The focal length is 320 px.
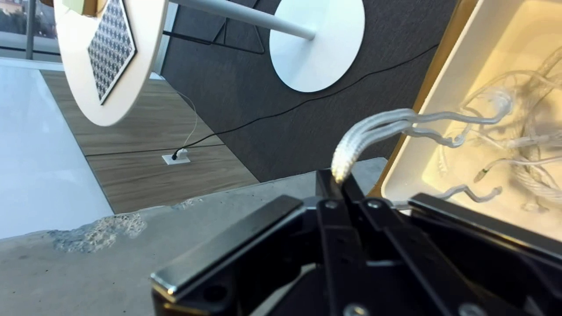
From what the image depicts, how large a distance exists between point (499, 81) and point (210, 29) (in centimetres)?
218.9

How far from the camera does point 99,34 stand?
0.95m

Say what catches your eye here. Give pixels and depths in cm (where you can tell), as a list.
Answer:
- rope (373, 123)
- bin (459, 66): 51.8 cm

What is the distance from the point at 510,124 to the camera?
55.4 centimetres

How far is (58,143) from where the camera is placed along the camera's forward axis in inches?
65.89

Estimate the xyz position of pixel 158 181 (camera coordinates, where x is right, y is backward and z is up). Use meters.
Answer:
(-0.658, -1.734, -0.126)

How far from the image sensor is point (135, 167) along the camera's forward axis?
175.7 cm

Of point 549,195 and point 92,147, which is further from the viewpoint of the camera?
point 92,147

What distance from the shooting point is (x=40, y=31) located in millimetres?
2397

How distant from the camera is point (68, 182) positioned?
4.895 feet

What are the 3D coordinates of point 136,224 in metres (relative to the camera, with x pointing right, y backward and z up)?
(-0.283, -0.633, -0.132)

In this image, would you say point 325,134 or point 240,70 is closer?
point 325,134

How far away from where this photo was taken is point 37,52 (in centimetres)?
239.8

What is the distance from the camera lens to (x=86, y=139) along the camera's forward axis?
179.3cm

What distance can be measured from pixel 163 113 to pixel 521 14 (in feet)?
7.33

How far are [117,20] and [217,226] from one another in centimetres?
62.1

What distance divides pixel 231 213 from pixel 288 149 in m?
1.20

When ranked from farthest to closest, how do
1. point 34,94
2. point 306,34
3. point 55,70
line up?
point 55,70 > point 34,94 > point 306,34
